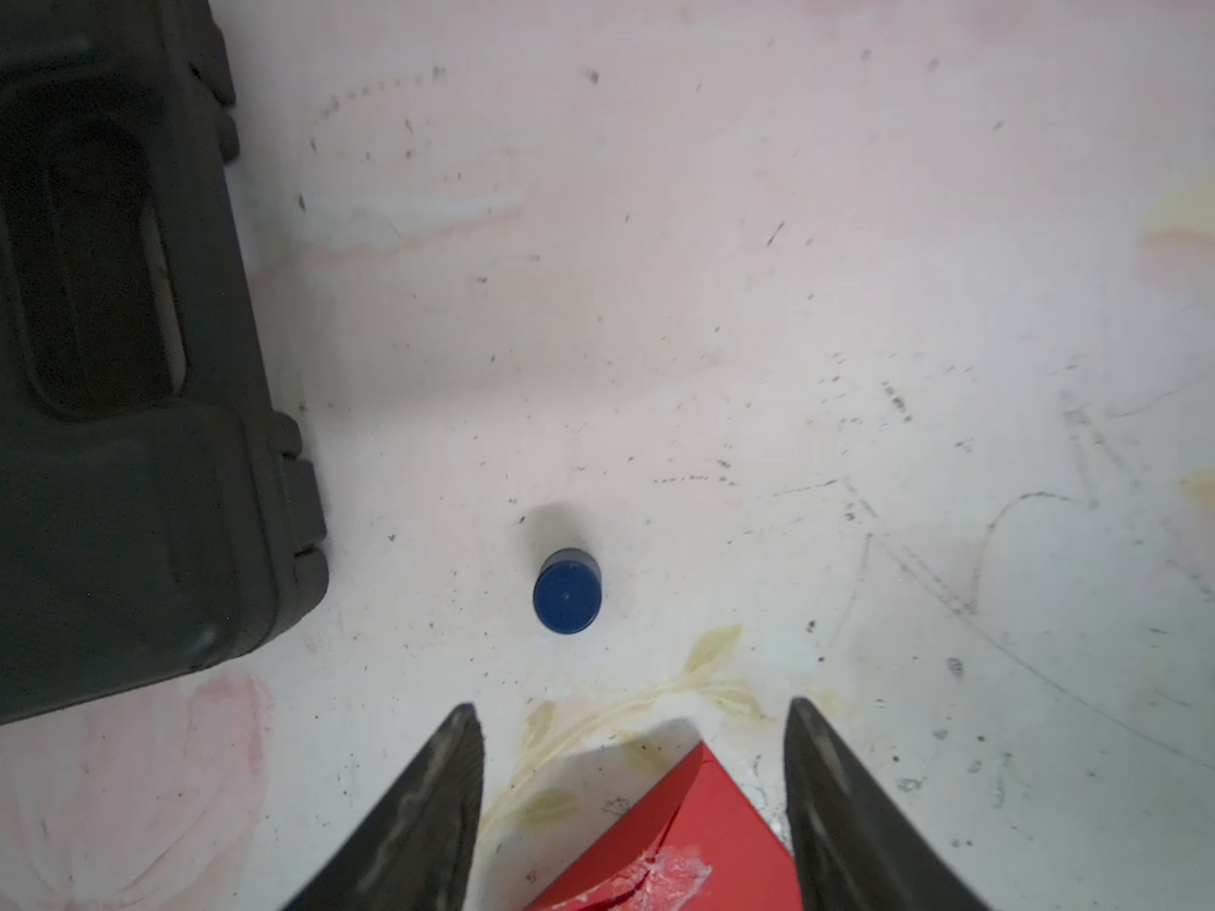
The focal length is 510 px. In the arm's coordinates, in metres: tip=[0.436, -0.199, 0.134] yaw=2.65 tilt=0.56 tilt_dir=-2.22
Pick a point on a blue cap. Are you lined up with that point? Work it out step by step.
Blue cap: pixel (568, 591)
Spot straight below the gripper: (606, 600)
Gap right in the picture ≈ -0.015 m
Gap up in the picture ≈ 0.008 m
Picture right, in the arm's axes = (cos(yaw), sin(yaw)) = (cos(2.65), sin(2.65)) = (-0.882, 0.472)
Picture up, in the arm's axes = (-sin(yaw), cos(yaw)) = (-0.472, -0.882)
Move = gap right × picture right + gap up × picture up = -0.015 × (-0.882, 0.472) + 0.008 × (-0.472, -0.882) = (0.009, -0.014) m
Target = tip + move = (0.436, -0.199) + (0.009, -0.014) = (0.445, -0.213) m
Distance to move = √(0.009² + (-0.014)²) = 0.017 m
Lined up (within 0.02 m)? 0.017 < 0.02, so yes
